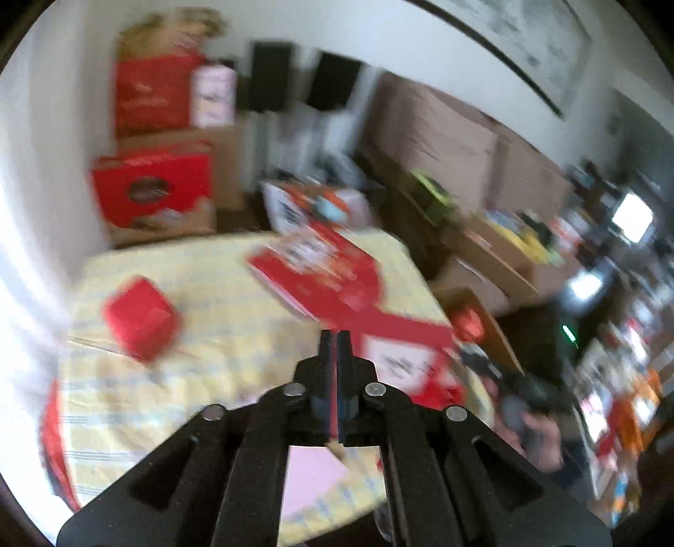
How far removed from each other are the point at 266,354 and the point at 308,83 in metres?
0.885

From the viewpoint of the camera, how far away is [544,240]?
1121 mm

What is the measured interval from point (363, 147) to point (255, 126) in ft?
1.529

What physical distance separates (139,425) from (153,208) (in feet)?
1.706

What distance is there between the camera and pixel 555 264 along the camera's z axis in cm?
113.1

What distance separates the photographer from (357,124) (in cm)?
104.1

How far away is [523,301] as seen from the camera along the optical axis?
31.08 inches

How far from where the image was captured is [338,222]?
79.4 cm

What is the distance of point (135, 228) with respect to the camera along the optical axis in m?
0.530

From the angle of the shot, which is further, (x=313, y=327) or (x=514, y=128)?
(x=514, y=128)

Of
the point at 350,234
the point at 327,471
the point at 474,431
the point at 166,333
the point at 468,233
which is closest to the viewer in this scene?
the point at 474,431

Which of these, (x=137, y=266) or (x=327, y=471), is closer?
(x=327, y=471)

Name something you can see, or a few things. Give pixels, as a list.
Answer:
- thin red strip (334, 404)

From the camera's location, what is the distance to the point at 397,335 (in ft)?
0.810

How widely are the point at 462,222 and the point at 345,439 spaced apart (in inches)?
45.39

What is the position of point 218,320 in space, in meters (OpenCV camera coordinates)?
(-0.151, 0.066, 0.315)

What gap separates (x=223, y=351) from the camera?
287mm

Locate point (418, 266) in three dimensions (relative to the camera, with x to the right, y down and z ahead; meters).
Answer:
(0.225, -0.009, 0.670)
